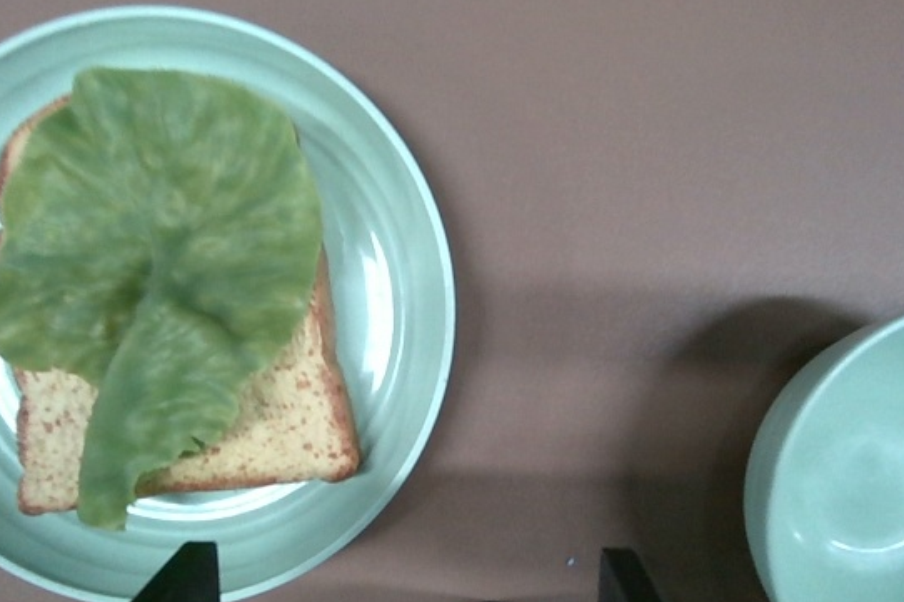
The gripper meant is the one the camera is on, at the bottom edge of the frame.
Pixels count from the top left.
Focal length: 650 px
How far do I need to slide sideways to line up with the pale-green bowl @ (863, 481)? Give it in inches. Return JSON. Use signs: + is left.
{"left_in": -6.2}
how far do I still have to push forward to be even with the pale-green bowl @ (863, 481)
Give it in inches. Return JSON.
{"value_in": 2.6}
